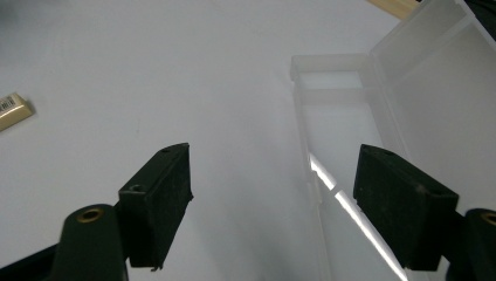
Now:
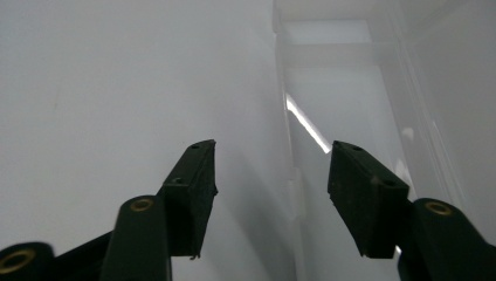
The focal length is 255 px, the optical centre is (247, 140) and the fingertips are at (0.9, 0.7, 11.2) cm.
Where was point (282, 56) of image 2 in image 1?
[298, 97]
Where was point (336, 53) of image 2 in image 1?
[337, 95]
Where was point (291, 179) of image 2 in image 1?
[309, 182]
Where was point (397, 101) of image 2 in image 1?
[382, 130]
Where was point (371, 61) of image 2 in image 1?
[363, 101]
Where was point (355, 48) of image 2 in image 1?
[351, 92]
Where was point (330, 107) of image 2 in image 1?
[334, 133]
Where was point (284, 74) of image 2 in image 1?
[301, 109]
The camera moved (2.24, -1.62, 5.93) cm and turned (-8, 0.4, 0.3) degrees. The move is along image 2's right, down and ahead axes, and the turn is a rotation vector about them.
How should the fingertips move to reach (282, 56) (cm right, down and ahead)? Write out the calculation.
In image 1: (298, 97)
Lens distortion: small
Without the rotation = (298, 97) rotated by (8, -0.4, -0.3) degrees = (298, 59)
Shift in x = 298 - 282 = 16 px
Pixels from centre = 298 - 247 = 51 px
Depth = (focal length * move right - pixels from centre * move ahead) / shift = (255 * 2.24 - 51 * 5.93) / 16 = (571.2 - 302.43) / 16 = 268.77 / 16 = 16.8 cm
Right of the camera = (x - centre x) * depth / focal length = (282 - 247) * 16.8 / 255 = 2.3 cm
Down from the camera = (y - centre y) * depth / focal length = (56 - 140) * 16.8 / 255 = -5.5 cm
Offset = (right, down, depth) - fingertips = (2.3, -5.5, 16.8) - (0.9, 0.7, 11.2) = (1.4, -6.2, 5.6) cm
Between the fingers? no
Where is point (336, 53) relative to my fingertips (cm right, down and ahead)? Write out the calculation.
In image 1: (337, 95)
Lens distortion: small
Without the rotation = (337, 95) rotated by (8, -0.4, -0.3) degrees = (338, 57)
Shift in y = 57 - 53 = 4 px, too small to triangulate
Estimated depth ≈ 17.3 cm
Right of the camera = (x - centre x) * depth / focal length = (336 - 247) * 17.3 / 255 = 6.0 cm
Down from the camera = (y - centre y) * depth / focal length = (53 - 140) * 17.3 / 255 = -5.9 cm
Offset = (right, down, depth) - fingertips = (6.0, -5.9, 17.3) - (0.9, 0.7, 11.2) = (5.1, -6.6, 6.1) cm
Between the fingers? no
